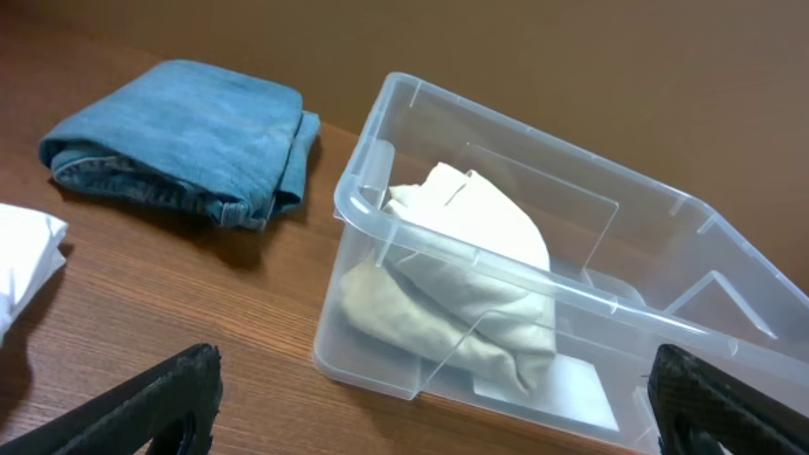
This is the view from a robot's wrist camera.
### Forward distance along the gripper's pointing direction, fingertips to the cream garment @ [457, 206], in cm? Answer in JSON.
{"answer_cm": 26.4}

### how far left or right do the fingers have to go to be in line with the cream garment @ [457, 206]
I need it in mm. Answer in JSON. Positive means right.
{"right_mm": 14}

